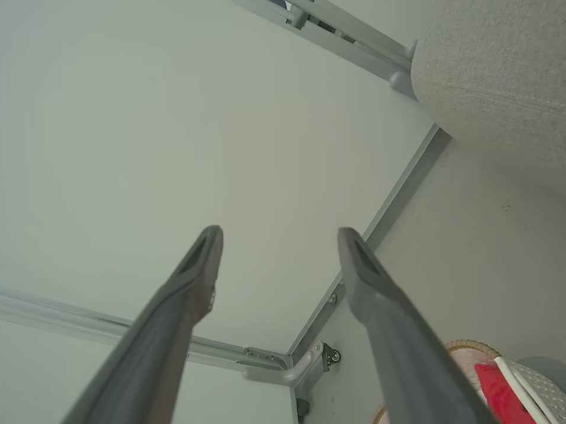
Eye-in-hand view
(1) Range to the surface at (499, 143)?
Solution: 28.1 centimetres
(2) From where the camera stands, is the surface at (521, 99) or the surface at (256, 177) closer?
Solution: The surface at (521, 99)
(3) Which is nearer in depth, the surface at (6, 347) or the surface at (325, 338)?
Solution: The surface at (6, 347)
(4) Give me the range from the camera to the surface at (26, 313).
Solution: 72.6 centimetres
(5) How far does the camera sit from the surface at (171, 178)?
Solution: 70.1 centimetres
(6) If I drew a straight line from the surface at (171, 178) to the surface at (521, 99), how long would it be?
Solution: 66.4 centimetres
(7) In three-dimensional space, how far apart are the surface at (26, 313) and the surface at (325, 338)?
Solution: 87.7 centimetres
